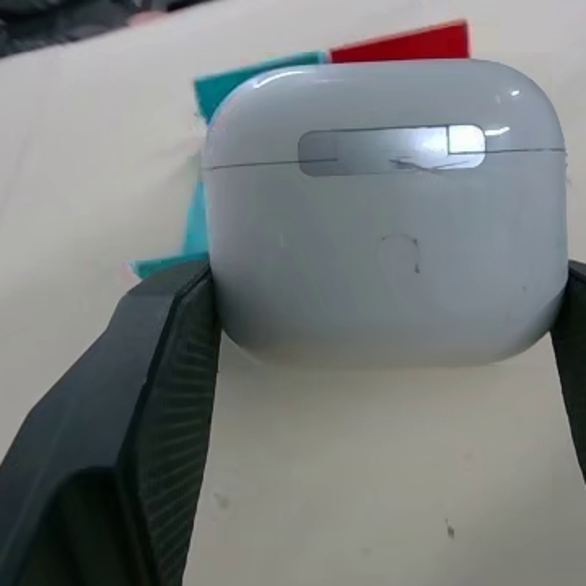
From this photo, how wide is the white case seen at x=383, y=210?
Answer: 5.2 centimetres, roughly.
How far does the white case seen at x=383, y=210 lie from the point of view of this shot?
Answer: 8.8 centimetres, roughly.
